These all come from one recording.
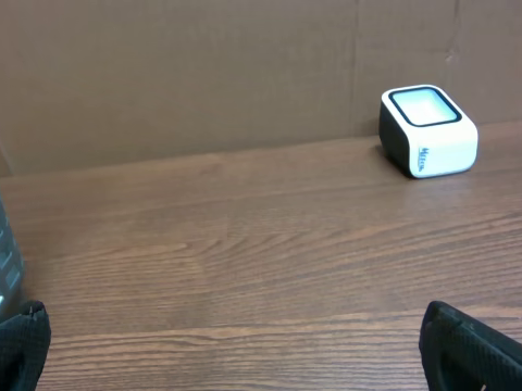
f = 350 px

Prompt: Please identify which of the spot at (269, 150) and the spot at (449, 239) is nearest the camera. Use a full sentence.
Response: Out of the spot at (269, 150) and the spot at (449, 239), closest to the camera is the spot at (449, 239).

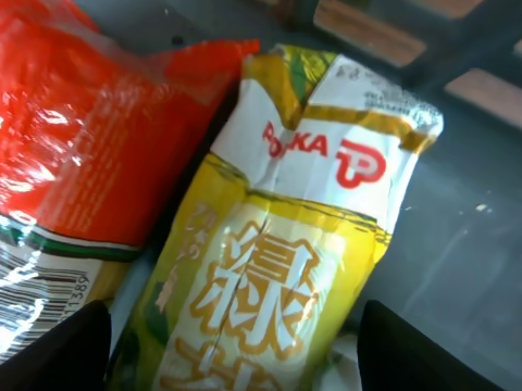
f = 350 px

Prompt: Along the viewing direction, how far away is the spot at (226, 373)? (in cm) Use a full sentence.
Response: The camera is separated from the spot at (226, 373) by 6.3 centimetres.

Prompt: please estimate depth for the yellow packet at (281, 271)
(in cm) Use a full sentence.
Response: From where the picture was taken, the yellow packet at (281, 271) is about 6.6 centimetres away.

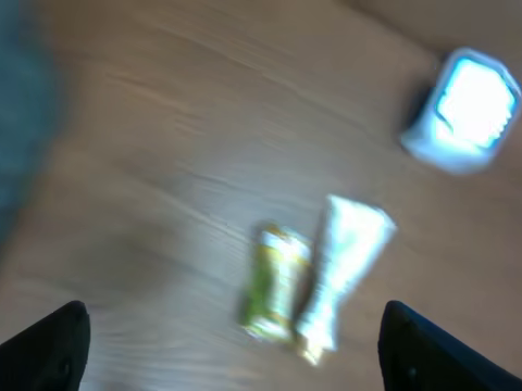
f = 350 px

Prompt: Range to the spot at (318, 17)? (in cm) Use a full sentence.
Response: The range from the camera to the spot at (318, 17) is 52.8 centimetres.

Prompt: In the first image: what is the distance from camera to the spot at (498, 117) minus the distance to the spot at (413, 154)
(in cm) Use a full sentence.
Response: Behind the spot at (413, 154), at a greater camera distance, sits the spot at (498, 117), by 16.0 centimetres.

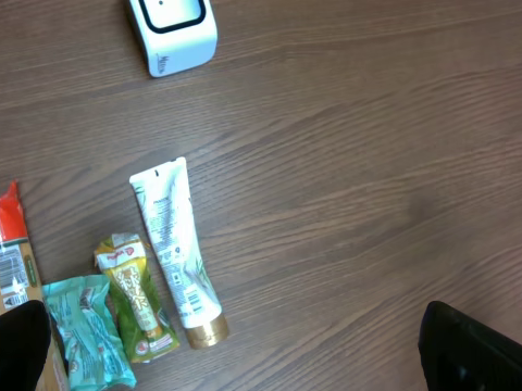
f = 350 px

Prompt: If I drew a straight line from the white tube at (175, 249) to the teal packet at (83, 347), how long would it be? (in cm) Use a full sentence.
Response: In the real scene, the white tube at (175, 249) and the teal packet at (83, 347) are separated by 13.9 centimetres, point to point.

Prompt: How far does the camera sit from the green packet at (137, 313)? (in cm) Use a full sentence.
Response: The green packet at (137, 313) appears at a camera distance of 35.3 centimetres.

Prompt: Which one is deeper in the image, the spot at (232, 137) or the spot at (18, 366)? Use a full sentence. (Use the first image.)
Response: Of the spot at (18, 366) and the spot at (232, 137), the one farther from the camera is the spot at (232, 137).

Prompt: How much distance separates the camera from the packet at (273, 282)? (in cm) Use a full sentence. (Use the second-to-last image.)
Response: The distance between the lens and the packet at (273, 282) is 43.2 centimetres.

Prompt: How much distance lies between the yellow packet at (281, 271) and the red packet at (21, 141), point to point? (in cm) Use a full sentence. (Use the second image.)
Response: The yellow packet at (281, 271) and the red packet at (21, 141) are 6.6 centimetres apart.

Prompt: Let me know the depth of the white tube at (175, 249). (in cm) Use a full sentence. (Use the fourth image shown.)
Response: In camera coordinates, the white tube at (175, 249) has a depth of 37.8 centimetres.

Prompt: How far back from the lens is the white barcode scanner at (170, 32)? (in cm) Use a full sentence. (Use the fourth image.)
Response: The white barcode scanner at (170, 32) is at a depth of 39.1 centimetres.

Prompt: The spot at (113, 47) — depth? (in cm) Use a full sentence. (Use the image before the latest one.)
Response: Measured from the camera, the spot at (113, 47) is 45.1 centimetres away.

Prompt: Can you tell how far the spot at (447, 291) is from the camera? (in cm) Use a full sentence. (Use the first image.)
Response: In camera coordinates, the spot at (447, 291) has a depth of 31.7 centimetres.

